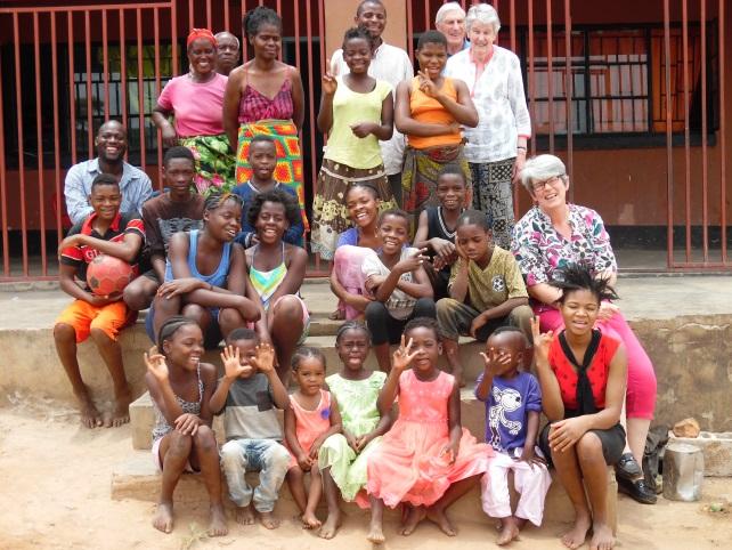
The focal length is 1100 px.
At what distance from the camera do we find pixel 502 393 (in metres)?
5.03

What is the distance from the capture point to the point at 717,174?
394 inches

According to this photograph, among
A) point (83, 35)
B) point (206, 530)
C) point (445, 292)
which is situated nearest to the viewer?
point (206, 530)

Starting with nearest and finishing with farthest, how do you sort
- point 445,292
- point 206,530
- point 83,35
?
point 206,530
point 445,292
point 83,35

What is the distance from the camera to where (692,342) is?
20.1ft

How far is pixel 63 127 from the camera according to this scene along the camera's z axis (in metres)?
10.5

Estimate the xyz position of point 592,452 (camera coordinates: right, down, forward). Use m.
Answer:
(0.97, 0.76, 4.74)

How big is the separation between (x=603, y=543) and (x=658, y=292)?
262 cm

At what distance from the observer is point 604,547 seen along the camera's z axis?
4719 mm

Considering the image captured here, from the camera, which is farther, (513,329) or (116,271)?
(116,271)

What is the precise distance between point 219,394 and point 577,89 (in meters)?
6.22

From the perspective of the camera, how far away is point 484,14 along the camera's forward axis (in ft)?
21.0

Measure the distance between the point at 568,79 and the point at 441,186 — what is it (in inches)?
84.2

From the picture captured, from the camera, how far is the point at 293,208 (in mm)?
5840

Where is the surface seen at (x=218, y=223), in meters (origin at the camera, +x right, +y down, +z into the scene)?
(-0.74, -0.26, 5.55)

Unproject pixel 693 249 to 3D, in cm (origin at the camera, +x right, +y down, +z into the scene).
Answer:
(294, -23, 989)

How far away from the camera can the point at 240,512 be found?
4.97 meters

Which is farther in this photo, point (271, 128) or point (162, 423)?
point (271, 128)

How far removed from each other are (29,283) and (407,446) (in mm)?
3975

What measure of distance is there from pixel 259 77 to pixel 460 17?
4.33 feet

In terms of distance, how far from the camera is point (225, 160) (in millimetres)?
6688

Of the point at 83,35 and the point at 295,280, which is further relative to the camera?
the point at 83,35

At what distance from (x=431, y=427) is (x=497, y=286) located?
0.86 meters
